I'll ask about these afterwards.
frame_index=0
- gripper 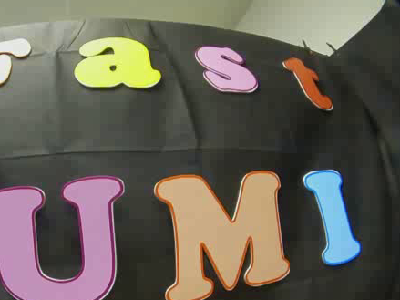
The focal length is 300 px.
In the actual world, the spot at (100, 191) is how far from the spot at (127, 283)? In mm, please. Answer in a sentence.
A string stretched from the spot at (100, 191) to the spot at (127, 283) would measure 223 mm.
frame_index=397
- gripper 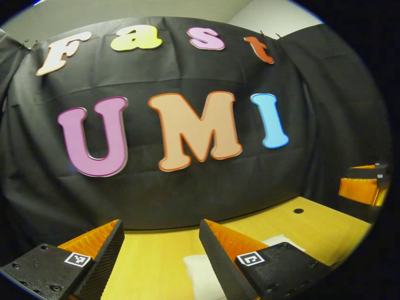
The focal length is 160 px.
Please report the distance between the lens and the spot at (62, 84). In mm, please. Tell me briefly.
The spot at (62, 84) is at a depth of 383 mm.
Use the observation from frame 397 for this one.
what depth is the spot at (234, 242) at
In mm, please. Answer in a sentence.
Seen from the camera, the spot at (234, 242) lies at a depth of 94 mm.
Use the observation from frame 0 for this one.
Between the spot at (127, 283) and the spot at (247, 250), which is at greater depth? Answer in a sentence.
Between the spot at (127, 283) and the spot at (247, 250), the more distant from the lens is the spot at (247, 250).
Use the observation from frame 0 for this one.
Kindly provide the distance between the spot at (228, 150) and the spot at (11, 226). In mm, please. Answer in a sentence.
Between the spot at (228, 150) and the spot at (11, 226), the distance is 543 mm.
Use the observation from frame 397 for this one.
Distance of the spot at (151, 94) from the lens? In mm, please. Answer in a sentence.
The spot at (151, 94) lies at roughly 506 mm from the camera.
